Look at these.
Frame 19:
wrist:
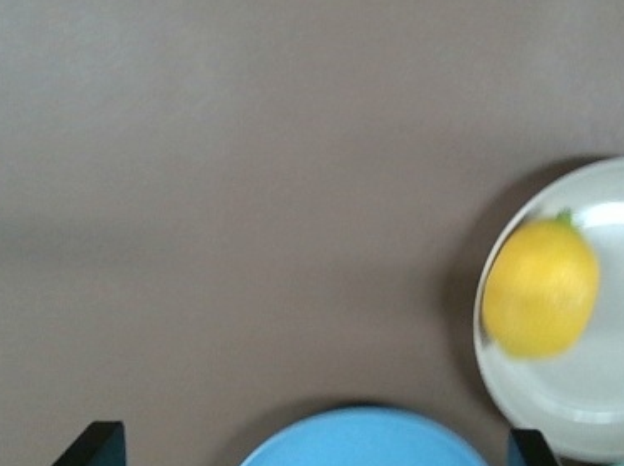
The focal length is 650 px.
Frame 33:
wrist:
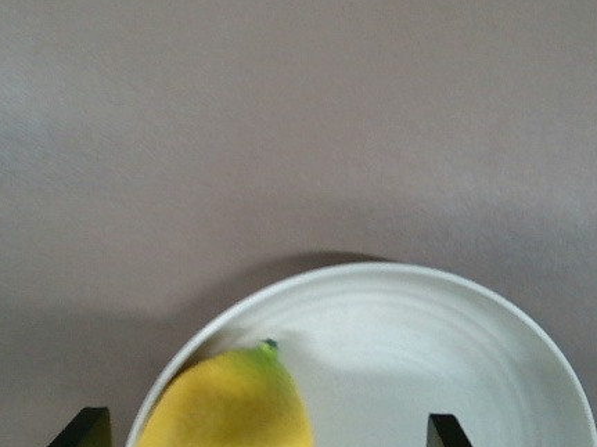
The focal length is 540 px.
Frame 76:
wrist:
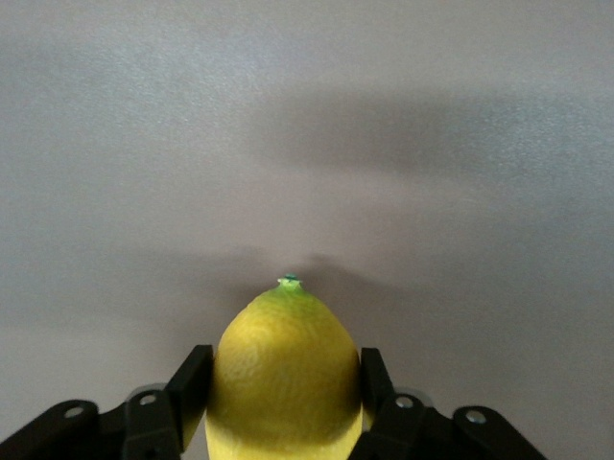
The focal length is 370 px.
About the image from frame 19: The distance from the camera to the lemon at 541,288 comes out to 35.8 centimetres.
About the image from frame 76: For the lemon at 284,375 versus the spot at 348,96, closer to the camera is the lemon at 284,375.
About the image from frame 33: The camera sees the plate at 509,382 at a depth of 23.3 centimetres.
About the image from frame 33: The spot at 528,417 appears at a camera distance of 23.5 centimetres.
